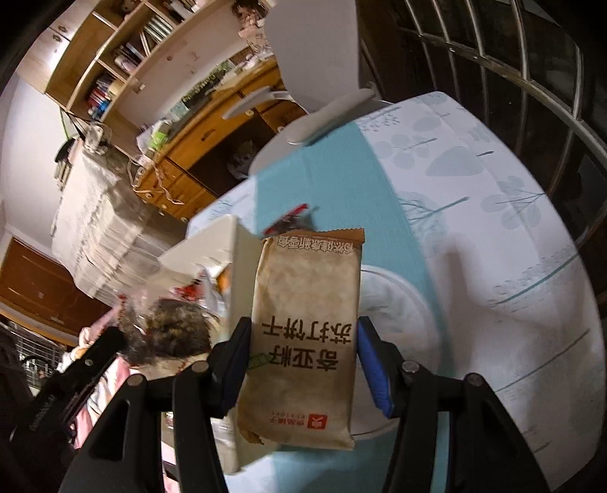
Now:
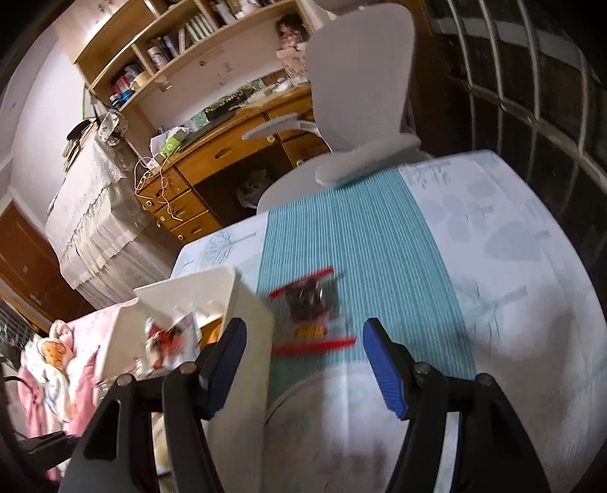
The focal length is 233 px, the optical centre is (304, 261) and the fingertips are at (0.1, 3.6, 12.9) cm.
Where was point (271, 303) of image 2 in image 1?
[266, 237]
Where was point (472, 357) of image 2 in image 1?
[420, 254]
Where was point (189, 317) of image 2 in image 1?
[203, 272]
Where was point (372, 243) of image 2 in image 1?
[337, 181]
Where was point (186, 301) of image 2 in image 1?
[200, 256]
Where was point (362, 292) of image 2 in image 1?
[332, 217]
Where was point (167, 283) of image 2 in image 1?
[183, 245]
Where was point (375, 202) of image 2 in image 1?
[337, 151]
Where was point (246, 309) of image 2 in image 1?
[248, 250]
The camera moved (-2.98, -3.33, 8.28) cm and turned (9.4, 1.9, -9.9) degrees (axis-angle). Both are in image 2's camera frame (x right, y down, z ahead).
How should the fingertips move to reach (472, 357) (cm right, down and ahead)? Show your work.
In image 1: (420, 254)
Lens distortion: too large to triangulate
Depth by eye ≈ 15.1 cm
Right of the camera ≈ 14.7 cm
Down from the camera ≈ 8.4 cm
Offset = (right, down, depth) - fingertips = (14.7, 8.4, 15.1) - (0.1, 3.6, 12.9) = (14.6, 4.8, 2.2) cm
Would the fingertips close on that exact spot? no
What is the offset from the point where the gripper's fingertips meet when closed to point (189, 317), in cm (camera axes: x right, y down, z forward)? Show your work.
In image 1: (203, 272)
Lens distortion: too large to triangulate
Depth by eye ≈ 25.7 cm
Right of the camera ≈ -14.2 cm
Down from the camera ≈ 7.0 cm
Offset = (right, down, depth) - fingertips = (-14.2, 7.0, 25.7) - (0.1, 3.6, 12.9) = (-14.3, 3.4, 12.8) cm
Would the fingertips close on that exact spot? no
